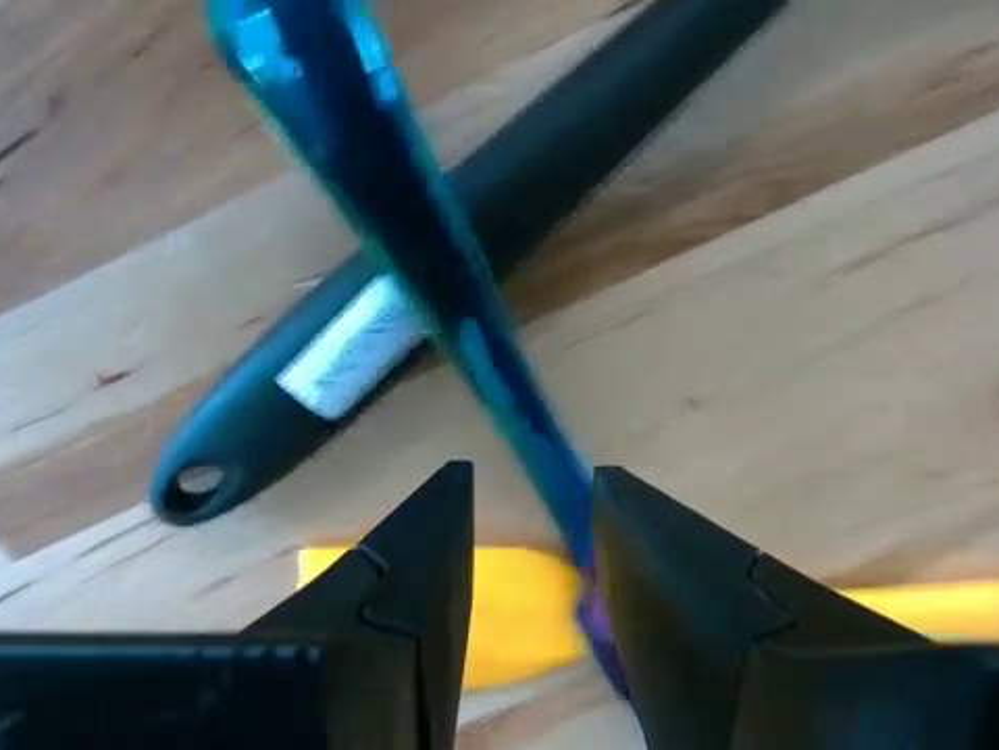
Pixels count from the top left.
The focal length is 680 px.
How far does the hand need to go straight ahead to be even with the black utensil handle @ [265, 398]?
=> 1.4 cm
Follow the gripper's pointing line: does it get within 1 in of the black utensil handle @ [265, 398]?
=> No
